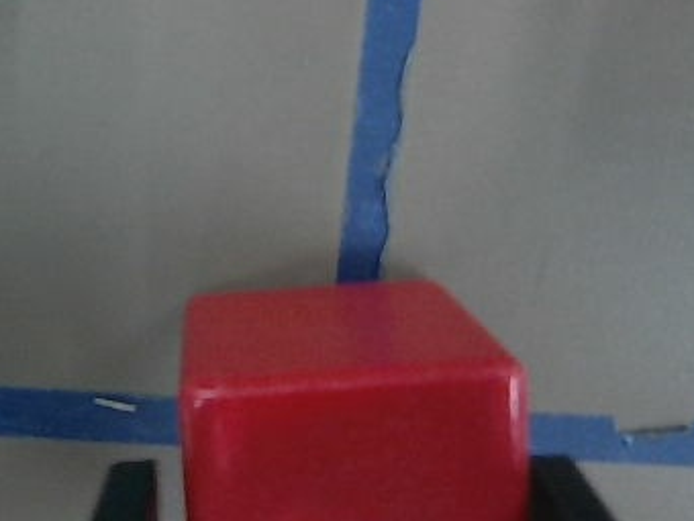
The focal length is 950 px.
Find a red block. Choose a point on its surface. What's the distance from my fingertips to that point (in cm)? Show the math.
Where the fingertips would meet: pixel (338, 507), depth ≈ 16.0 cm
Red block: pixel (356, 413), depth ≈ 13.4 cm
Ahead = object depth - fingertip depth = 13.4 - 16.0 = -2.6 cm
Right of the fingertips ≈ 0.1 cm
Down from the fingertips ≈ -2.3 cm
Distance = √(ahead² + right² + down²) = √((-2.6)² + 0.1² + (-2.3)²) = 3.5 cm
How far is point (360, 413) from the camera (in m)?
0.134
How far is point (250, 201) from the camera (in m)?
0.178
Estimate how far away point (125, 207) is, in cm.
17.6
